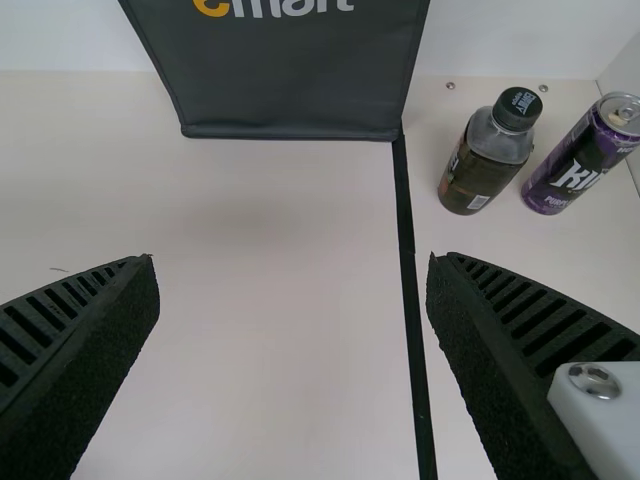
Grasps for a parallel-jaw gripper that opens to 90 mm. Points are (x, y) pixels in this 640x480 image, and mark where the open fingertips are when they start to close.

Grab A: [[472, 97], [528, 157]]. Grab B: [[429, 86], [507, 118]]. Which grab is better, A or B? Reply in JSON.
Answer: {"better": "A", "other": "finger_hits_object"}

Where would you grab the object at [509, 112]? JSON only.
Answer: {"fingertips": [[466, 110], [548, 143]]}

